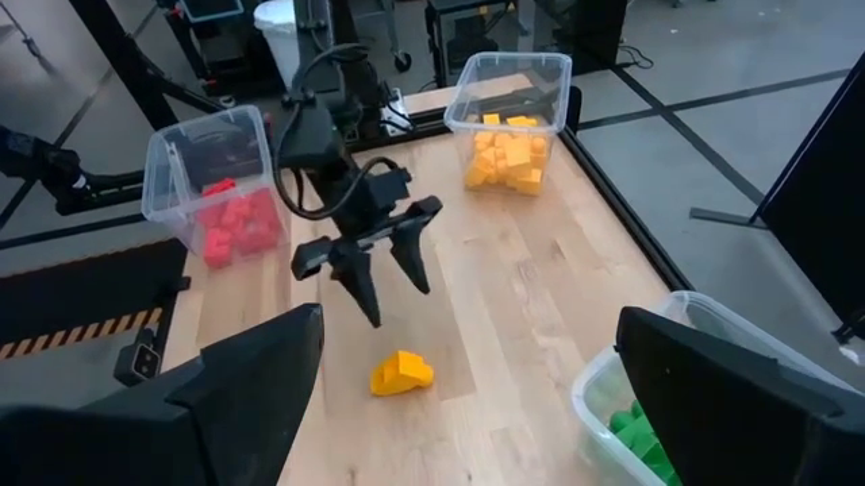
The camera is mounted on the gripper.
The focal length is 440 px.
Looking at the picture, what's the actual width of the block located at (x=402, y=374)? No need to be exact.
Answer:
roughly 5 centimetres
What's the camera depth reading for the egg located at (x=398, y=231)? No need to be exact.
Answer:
I don't see any egg in this image.
